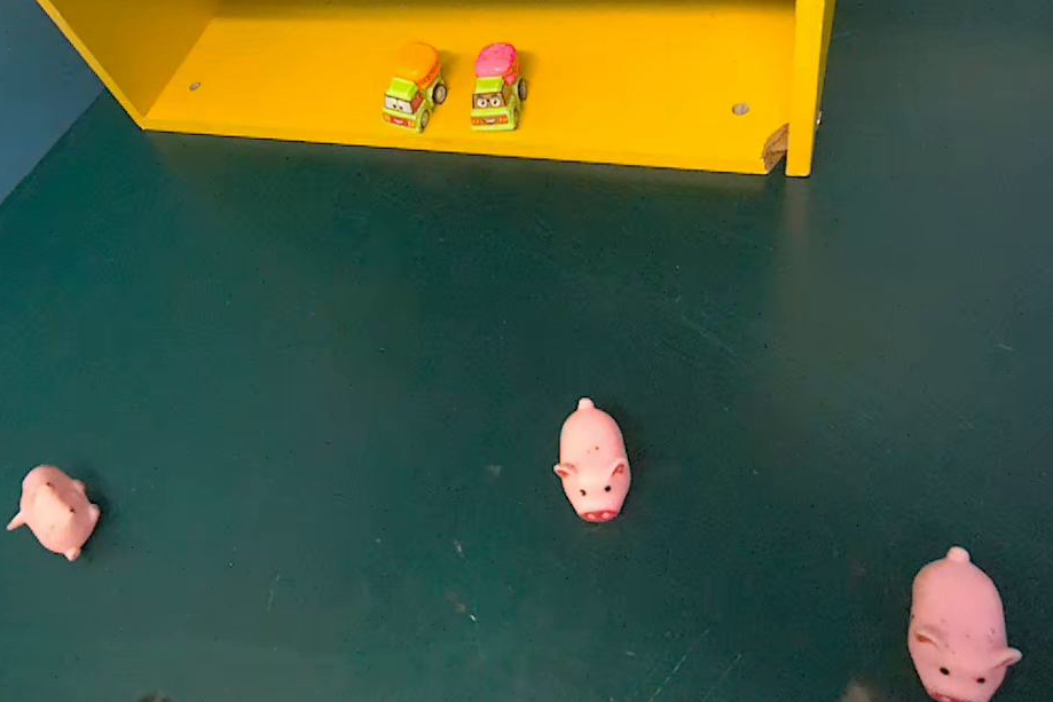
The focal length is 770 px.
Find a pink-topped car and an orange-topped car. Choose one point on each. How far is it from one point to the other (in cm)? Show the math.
Pink-topped car: pixel (499, 86), depth ≈ 49.5 cm
Orange-topped car: pixel (413, 86), depth ≈ 51.7 cm
Difference across the image ≈ 5.7 cm
Depth difference = 51.7 - 49.5 = 2.2 cm
Straight-line distance = √(difference across the image² + depth difference²) = √(5.7² + 2.2²) = 6.1 cm
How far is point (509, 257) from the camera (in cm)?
46.9
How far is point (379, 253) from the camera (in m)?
0.499
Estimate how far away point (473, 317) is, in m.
0.450
